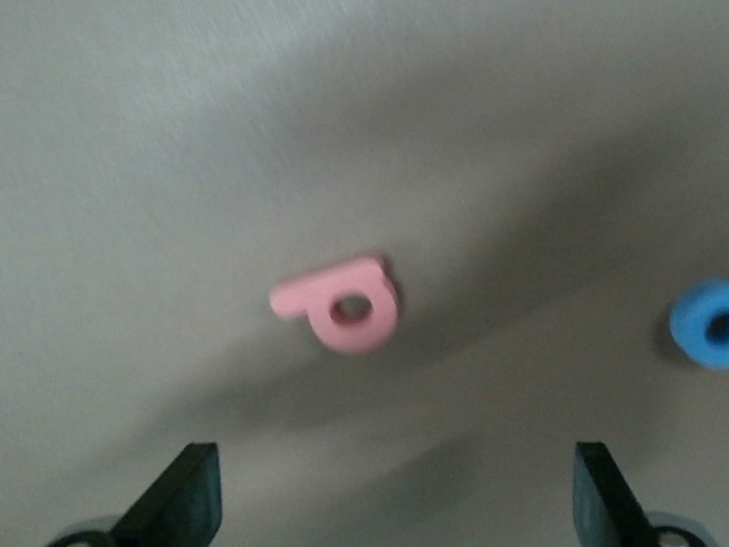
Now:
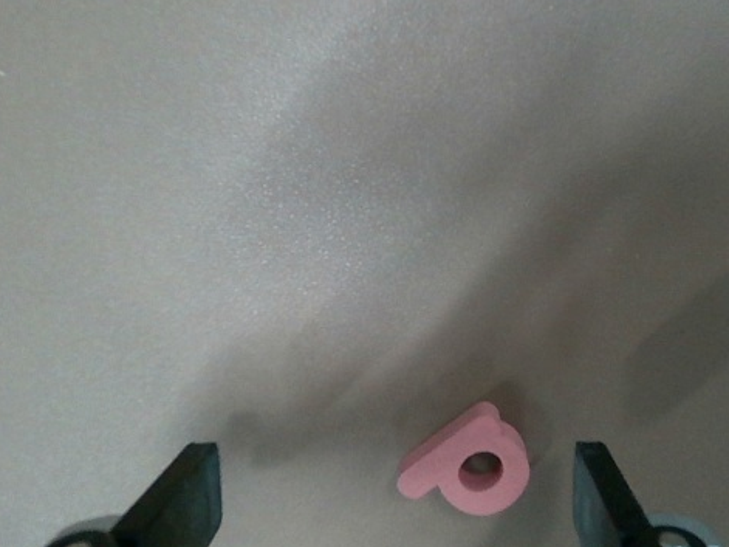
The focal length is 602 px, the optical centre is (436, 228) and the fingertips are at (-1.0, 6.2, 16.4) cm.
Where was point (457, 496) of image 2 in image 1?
[321, 325]
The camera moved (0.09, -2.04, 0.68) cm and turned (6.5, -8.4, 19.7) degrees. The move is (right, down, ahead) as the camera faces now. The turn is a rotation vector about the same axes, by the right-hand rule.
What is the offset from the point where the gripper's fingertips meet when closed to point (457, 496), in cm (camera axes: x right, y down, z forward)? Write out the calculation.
In image 1: (321, 325)
Lens distortion: small
Without the rotation = (321, 325) rotated by (-6.5, 8.4, -19.7) degrees = (459, 413)
Parallax in y = 413 - 496 = -83 px
Pixels from centre = 413 - 228 = 185 px
Depth = (focal length * move down - pixels from centre * move ahead) / parallax = (602 * (-2.04) - 185 * 0.68) / (-83) = (-1228.08 - 125.8) / (-83) = -1353.88 / (-83) = 16.3 cm
Right of the camera = (x - centre x) * depth / focal length = (457 - 436) * 16.3 / 602 = 0.6 cm
Down from the camera = (y - centre y) * depth / focal length = (496 - 228) * 16.3 / 602 = 7.3 cm
From the fingertips = (right, down, depth) - fingertips = (0.6, 7.3, 16.3) - (-1.0, 6.2, 16.4) = (1.6, 1.1, -0.1) cm
Is that point where the fingertips would close? maybe
